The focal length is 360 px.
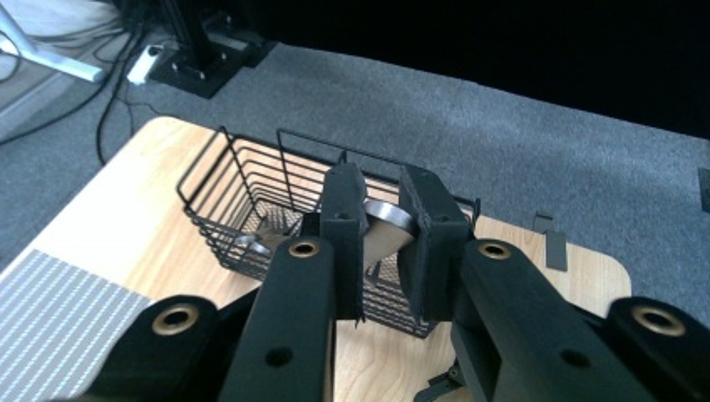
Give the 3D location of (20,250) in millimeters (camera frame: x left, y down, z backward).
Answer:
(983, 145, -1061)

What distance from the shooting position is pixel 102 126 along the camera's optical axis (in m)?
1.314

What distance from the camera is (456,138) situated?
4.387ft

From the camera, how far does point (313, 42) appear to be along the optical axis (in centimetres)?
133.5

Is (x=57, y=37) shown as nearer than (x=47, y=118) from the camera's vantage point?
No

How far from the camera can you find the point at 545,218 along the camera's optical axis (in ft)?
1.432

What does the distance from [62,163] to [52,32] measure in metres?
0.786

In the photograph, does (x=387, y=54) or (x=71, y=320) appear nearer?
(x=71, y=320)

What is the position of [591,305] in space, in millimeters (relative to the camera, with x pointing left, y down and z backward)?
(-234, 103, -356)

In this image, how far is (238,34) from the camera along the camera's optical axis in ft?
5.337

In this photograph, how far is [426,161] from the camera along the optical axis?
1.277 meters

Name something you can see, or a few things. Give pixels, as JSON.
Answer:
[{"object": "basket", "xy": [226, 193]}]

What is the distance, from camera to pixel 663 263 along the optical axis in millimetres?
1083

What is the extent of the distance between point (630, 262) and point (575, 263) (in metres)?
0.930

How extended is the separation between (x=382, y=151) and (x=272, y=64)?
65.4 cm

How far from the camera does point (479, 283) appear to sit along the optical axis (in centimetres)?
6.9

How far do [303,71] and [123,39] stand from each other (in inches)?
32.12

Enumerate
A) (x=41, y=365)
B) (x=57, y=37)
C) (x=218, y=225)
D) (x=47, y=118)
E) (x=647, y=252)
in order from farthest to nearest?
1. (x=57, y=37)
2. (x=47, y=118)
3. (x=647, y=252)
4. (x=41, y=365)
5. (x=218, y=225)
